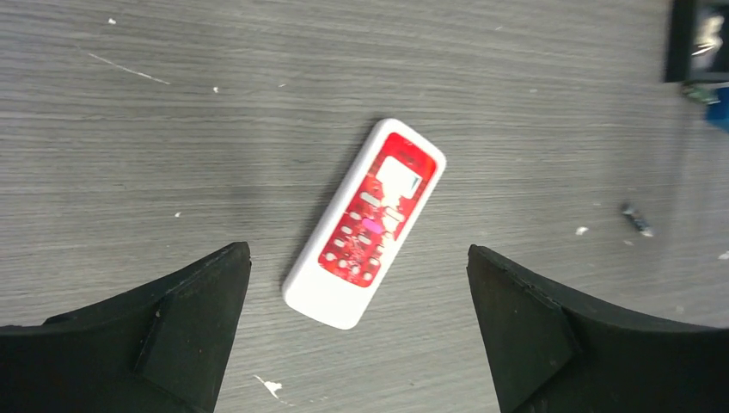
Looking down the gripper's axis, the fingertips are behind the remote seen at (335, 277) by 3.3 cm.
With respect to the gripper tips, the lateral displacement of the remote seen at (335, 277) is 1.5 cm left.
